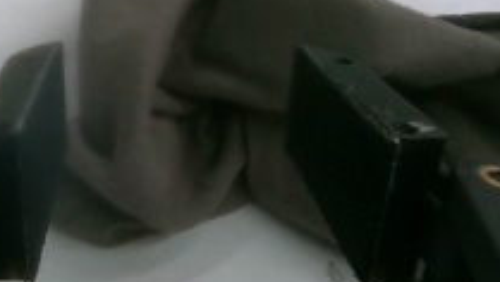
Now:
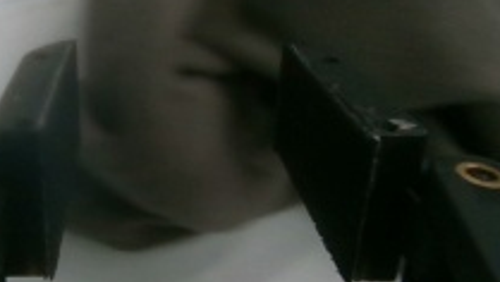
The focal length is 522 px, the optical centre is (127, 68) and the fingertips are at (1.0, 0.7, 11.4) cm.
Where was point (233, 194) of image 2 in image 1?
[184, 200]
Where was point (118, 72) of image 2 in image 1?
[107, 112]
